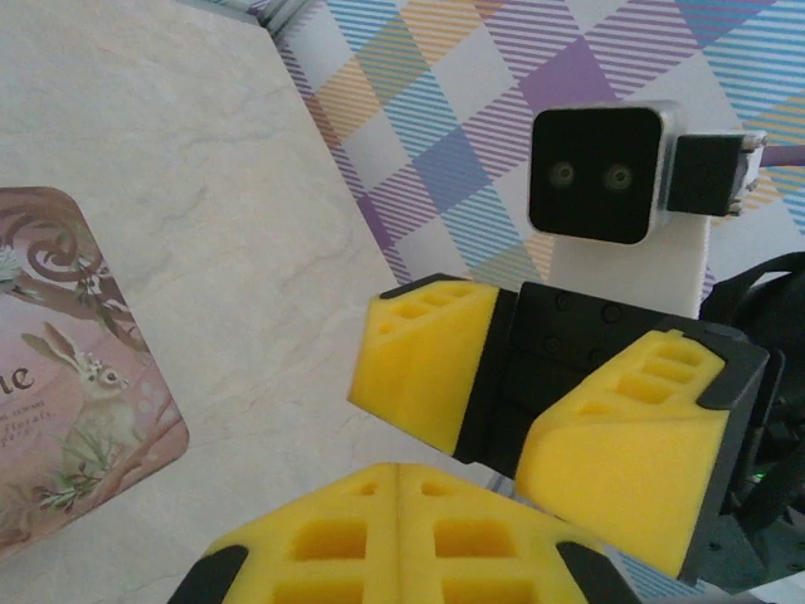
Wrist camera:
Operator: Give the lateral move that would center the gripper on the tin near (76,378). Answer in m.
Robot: 0.170 m to the left, approximately.
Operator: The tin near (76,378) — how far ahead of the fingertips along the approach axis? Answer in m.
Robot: 0.148 m along the approach axis.
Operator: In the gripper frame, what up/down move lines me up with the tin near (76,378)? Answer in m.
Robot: The gripper should go 0.077 m down.
